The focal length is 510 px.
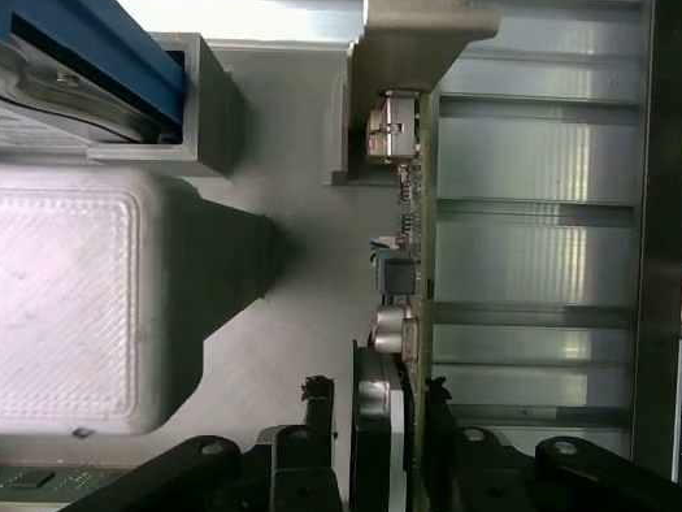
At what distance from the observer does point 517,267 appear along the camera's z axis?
0.20 m

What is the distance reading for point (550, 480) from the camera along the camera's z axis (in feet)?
0.32

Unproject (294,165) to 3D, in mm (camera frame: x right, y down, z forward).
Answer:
(-17, -34, 191)

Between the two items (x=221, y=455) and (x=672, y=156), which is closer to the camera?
(x=221, y=455)

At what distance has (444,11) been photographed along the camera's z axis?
0.07m

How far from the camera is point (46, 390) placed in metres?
0.05

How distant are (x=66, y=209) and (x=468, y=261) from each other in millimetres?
166

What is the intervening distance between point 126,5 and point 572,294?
20.5 cm

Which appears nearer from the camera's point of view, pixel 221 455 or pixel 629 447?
pixel 221 455

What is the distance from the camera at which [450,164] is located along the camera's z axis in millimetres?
196

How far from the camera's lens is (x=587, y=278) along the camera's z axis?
197 mm

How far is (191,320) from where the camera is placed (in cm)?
6.1

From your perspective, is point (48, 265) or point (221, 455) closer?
point (48, 265)

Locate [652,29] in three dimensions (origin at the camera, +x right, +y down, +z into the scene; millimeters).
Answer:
(111, -80, 176)

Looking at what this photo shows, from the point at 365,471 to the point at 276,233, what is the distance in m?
0.10

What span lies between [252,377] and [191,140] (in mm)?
92

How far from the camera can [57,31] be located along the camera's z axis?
8.6 cm
